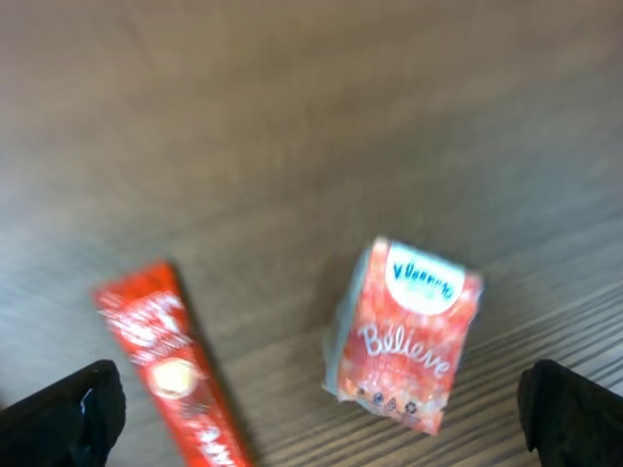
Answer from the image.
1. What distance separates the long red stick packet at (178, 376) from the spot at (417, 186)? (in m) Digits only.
0.146
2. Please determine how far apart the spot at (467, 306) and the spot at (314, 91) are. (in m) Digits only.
0.130
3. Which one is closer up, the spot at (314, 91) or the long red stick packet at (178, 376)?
long red stick packet at (178, 376)
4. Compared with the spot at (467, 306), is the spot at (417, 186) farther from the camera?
yes
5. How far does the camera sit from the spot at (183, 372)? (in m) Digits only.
0.187
